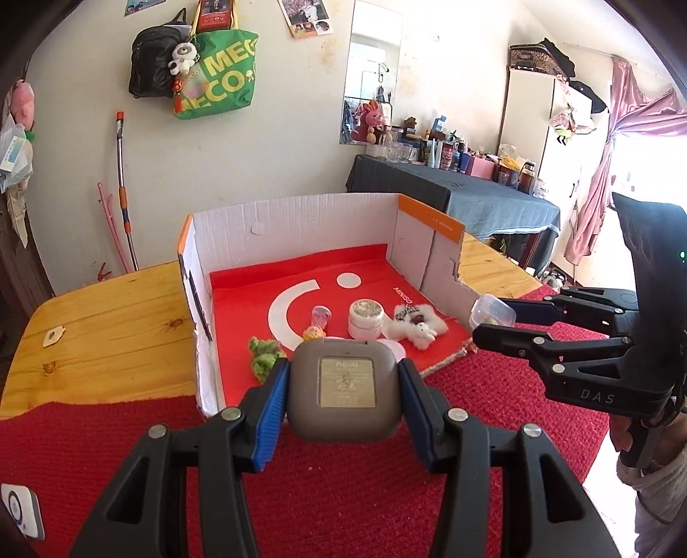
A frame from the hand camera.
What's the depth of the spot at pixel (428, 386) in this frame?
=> 9.6 centimeters
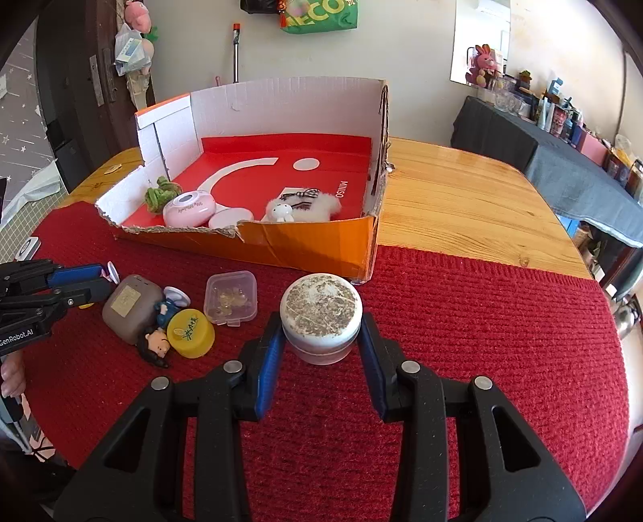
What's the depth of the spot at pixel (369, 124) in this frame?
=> 26.8 centimeters
